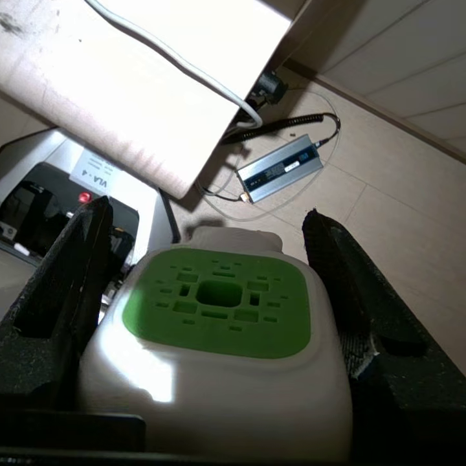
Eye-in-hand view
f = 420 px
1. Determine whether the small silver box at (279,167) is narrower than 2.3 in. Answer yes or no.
no
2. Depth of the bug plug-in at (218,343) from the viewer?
3.3 in
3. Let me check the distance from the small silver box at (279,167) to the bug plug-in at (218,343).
42.8 in
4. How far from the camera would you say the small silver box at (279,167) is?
43.9 in
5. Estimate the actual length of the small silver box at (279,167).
8.4 in
